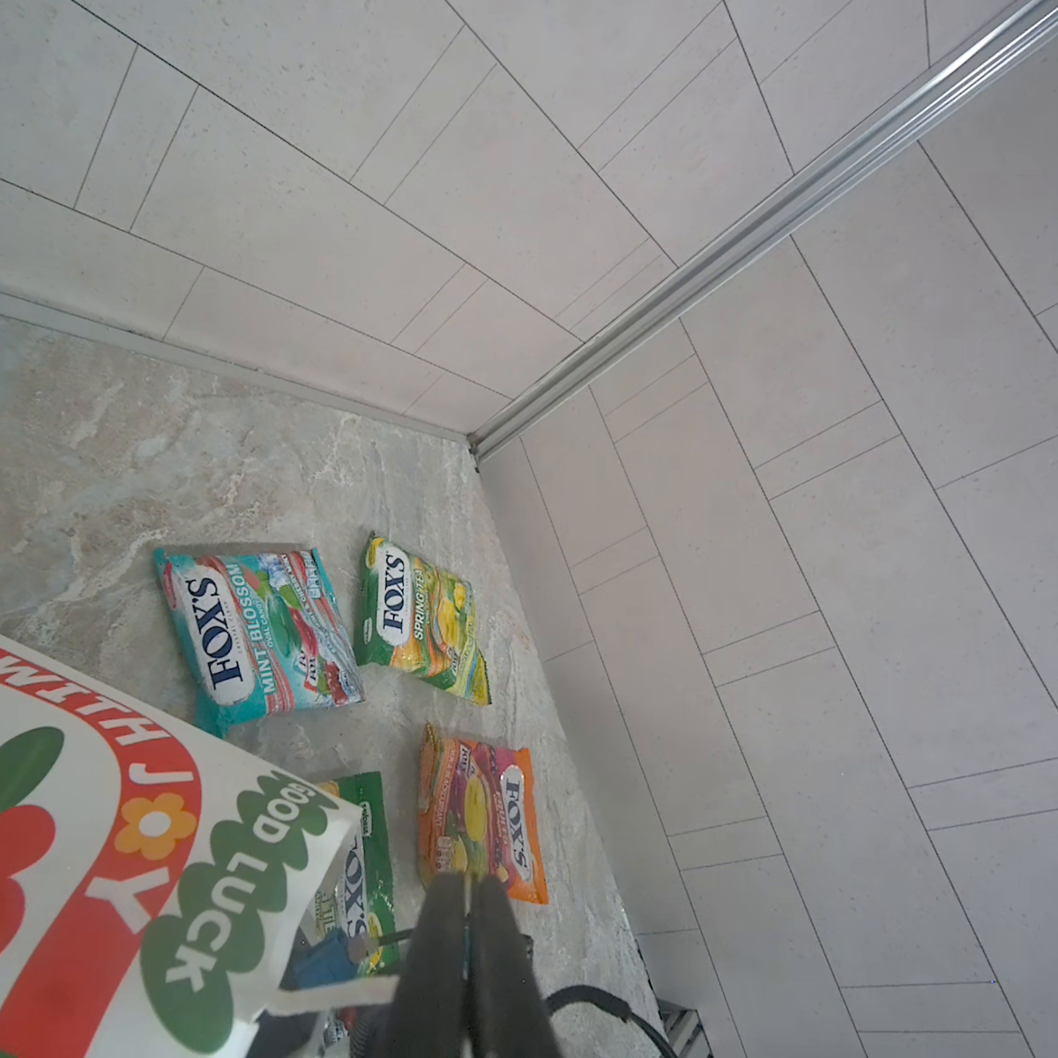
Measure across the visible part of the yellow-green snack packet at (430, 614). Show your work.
True size ≈ 11.8 cm
Edges: (411, 672), (445, 570)
Size in pixels = √((445 - 411)² + (672 - 570)²) = 108 px
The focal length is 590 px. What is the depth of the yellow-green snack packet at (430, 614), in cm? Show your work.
Distance = focal length × true size / size in pixels = 590 × 11.8 / 108 = 64.5 cm
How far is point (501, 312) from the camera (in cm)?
67.2
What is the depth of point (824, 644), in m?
0.612
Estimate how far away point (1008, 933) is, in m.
0.518
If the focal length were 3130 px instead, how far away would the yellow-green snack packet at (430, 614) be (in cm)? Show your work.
Distance = focal length × true size / size in pixels = 3130 × 11.8 / 108 = 342.0 cm
